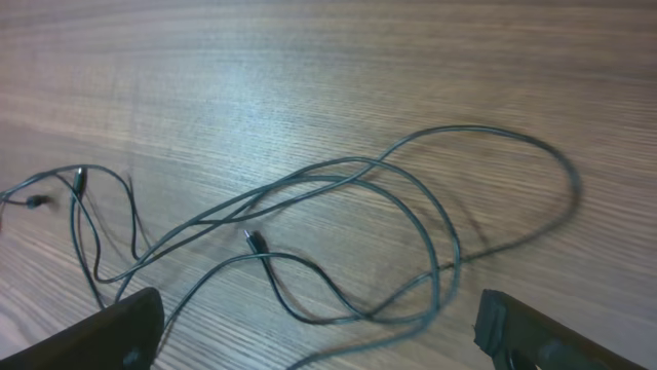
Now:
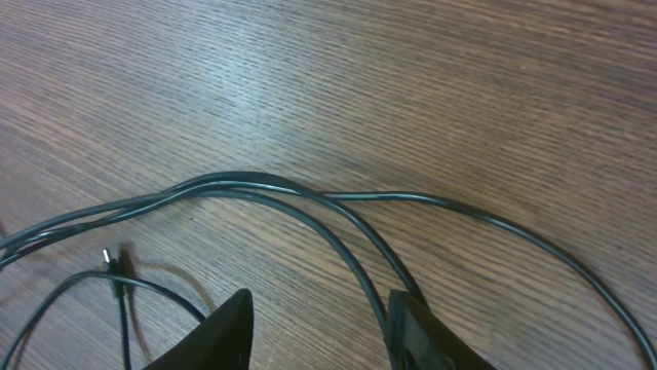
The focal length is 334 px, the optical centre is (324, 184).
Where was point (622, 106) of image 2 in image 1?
[552, 79]
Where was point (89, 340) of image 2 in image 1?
[241, 290]
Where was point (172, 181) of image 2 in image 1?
[291, 171]
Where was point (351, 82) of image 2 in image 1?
[399, 93]
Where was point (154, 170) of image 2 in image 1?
[278, 167]
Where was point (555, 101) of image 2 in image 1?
[517, 82]
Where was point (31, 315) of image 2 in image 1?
[195, 283]
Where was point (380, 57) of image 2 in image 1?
[414, 76]
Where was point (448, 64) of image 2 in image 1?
[453, 73]
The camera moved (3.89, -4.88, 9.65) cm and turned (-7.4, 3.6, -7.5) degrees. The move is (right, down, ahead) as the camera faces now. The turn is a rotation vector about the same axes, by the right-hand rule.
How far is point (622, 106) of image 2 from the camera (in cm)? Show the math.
In image 1: (552, 79)
Lens distortion: small
Corrected for the turn = (552, 79) rotated by (7.4, -3.6, 7.5) degrees = (546, 65)
Disparity in x = 546 - 622 = -76 px
Pixels from centre = 546 - 324 = 222 px
Depth = (focal length * move right - pixels from centre * move ahead) / disparity = (334 * 3.89 - 222 * 9.65) / (-76) = (1299.26 - 2142.3) / (-76) = -843.04 / (-76) = 11.1 cm
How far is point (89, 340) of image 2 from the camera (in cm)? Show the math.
In image 1: (241, 290)
Lens distortion: small
Corrected for the turn = (241, 290) rotated by (7.4, -3.6, 7.5) degrees = (211, 233)
Disparity in x = 211 - 89 = 122 px
Pixels from centre = 211 - 324 = -113 px
Depth = (focal length * move right - pixels from centre * move ahead) / disparity = (334 * 3.89 - (-113) * 9.65) / 122 = (1299.26 - (-1090.45)) / 122 = 2389.71 / 122 = 19.6 cm
